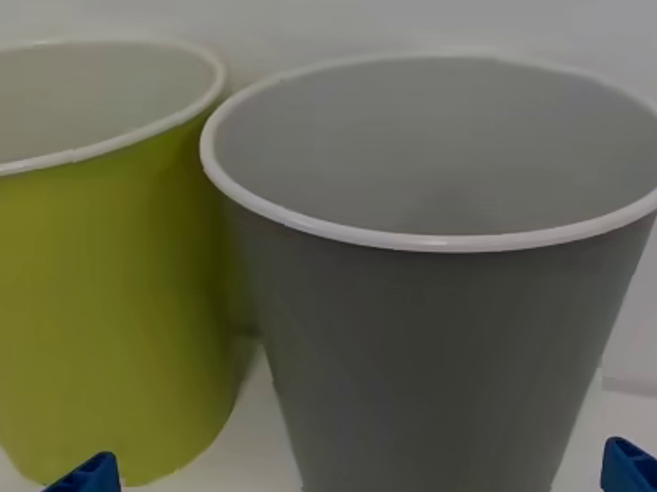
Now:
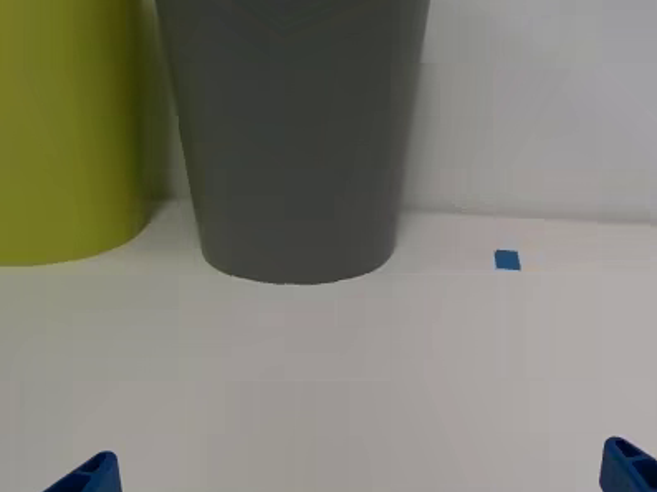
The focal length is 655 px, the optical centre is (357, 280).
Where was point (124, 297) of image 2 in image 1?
out of view
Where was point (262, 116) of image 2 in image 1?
[382, 431]
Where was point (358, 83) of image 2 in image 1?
[527, 391]
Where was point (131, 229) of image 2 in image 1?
[218, 418]
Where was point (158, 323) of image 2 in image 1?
out of view
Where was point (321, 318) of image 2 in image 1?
out of view
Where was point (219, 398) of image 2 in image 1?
out of view
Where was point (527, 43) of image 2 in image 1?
out of view
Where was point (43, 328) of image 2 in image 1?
out of view
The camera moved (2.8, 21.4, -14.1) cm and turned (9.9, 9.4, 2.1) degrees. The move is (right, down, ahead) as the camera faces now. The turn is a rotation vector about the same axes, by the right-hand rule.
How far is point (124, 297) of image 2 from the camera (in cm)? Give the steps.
Match in image 1: out of view, so can't triangulate
Estimated depth ~ 44.7 cm
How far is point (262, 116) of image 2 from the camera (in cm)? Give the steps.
Match in image 1: (382, 431)
Lens distortion: small
With the camera's turn undone = (382, 431) rotated by (-9.9, -9.4, -2.1) degrees = (280, 559)
Disparity in y = 559 - 116 = 443 px
Pixels from centre = 559 - 280 = 279 px
Depth = (focal length * move down - pixels from centre * move ahead) / disparity = (655 * 21.4 - 279 * (-14.1)) / 443 = (14017 - (-3933.9)) / 443 = 17950.9 / 443 = 40.5 cm
